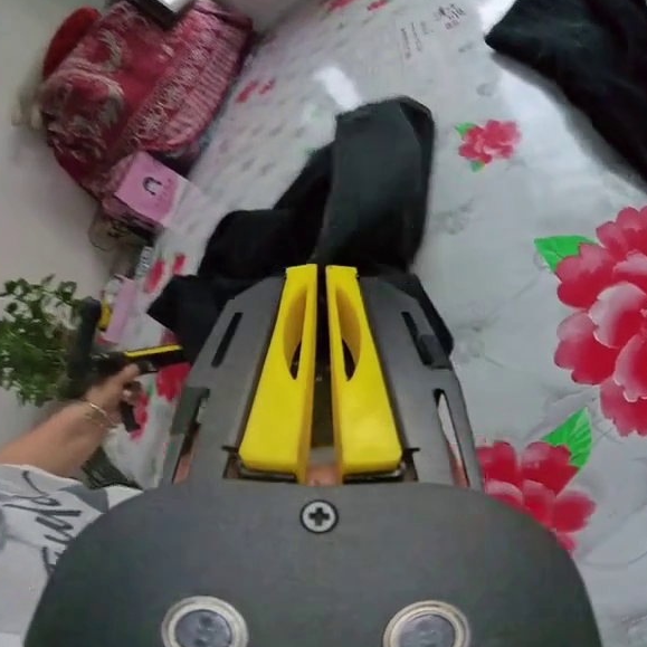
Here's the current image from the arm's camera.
Depth ordering question: the point at (469, 164) in front of the point at (563, 314) relative to the camera? (Y/N)
N
What's the spatial distance between the point at (469, 164) and the point at (231, 107)? Answer in a sentence.
A straight line from the point at (469, 164) to the point at (231, 107) would be 1151 mm long.
Tell me how far into the scene the point at (151, 150) sits, measured from the camera. Answer in a sentence.
From the lens, the point at (151, 150) is about 941 mm away.
what depth is the point at (180, 308) at
Answer in a sentence.
The point at (180, 308) appears at a camera distance of 604 mm.
Is the distance from the camera to the point at (415, 263) greater than the distance to the point at (231, 107)? (Y/N)
N
